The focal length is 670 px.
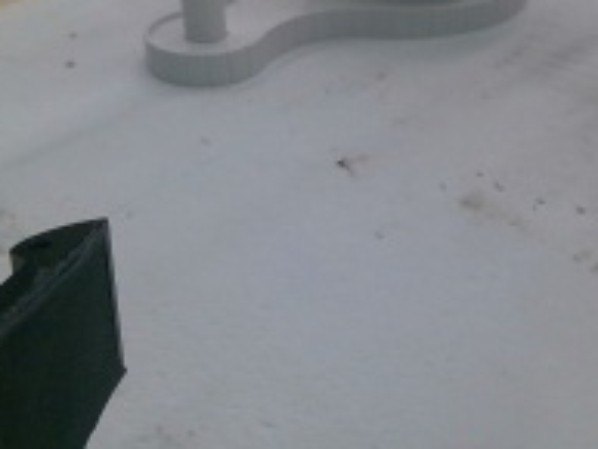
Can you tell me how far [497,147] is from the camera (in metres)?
0.272

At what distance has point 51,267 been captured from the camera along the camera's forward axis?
0.088 m

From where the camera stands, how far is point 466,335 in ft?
0.639

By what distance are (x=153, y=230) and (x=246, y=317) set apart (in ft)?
0.176

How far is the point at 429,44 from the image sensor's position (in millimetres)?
346

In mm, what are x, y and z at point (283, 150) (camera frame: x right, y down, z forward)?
(-6, -29, 271)

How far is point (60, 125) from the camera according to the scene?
288 millimetres

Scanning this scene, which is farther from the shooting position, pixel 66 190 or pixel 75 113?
pixel 75 113

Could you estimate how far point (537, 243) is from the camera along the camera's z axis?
22.6 centimetres

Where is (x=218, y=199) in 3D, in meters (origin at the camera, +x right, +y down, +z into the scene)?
(-0.029, -0.009, 0.246)

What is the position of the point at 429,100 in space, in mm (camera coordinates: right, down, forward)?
(58, -55, 301)

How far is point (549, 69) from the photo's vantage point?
0.325 m

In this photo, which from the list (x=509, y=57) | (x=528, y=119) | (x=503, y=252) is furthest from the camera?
(x=509, y=57)

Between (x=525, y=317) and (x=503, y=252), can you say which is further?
(x=503, y=252)

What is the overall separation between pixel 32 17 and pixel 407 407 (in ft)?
1.025

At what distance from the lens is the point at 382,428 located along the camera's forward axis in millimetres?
170

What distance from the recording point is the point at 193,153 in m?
0.270

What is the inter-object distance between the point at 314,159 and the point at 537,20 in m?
0.186

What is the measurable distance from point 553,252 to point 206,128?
147mm

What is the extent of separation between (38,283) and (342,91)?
24.0 centimetres

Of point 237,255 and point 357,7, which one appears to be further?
point 357,7

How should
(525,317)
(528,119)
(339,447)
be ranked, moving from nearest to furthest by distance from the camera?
(339,447)
(525,317)
(528,119)

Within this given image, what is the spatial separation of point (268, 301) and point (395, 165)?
87 mm
